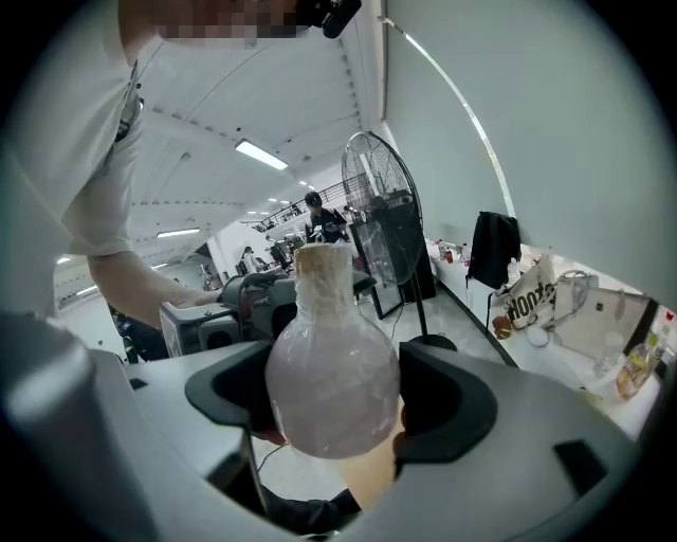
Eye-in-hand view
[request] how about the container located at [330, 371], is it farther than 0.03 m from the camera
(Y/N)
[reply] Y
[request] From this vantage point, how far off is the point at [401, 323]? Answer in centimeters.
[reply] 158.3 cm
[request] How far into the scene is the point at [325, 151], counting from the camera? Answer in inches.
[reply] 130.7 in
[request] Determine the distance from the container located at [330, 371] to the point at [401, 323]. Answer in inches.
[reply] 68.6 in
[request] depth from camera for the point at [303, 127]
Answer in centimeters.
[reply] 224.0 cm
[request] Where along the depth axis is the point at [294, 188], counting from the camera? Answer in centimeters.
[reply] 428.8 cm
